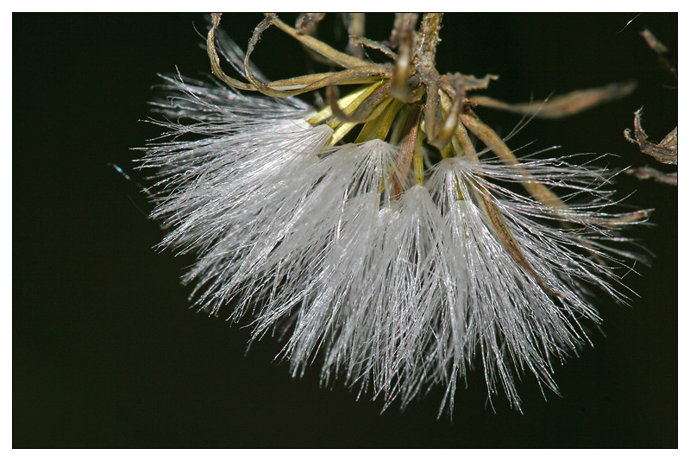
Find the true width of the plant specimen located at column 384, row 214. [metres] around 0.021 m
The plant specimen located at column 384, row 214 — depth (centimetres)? around 2.7 cm
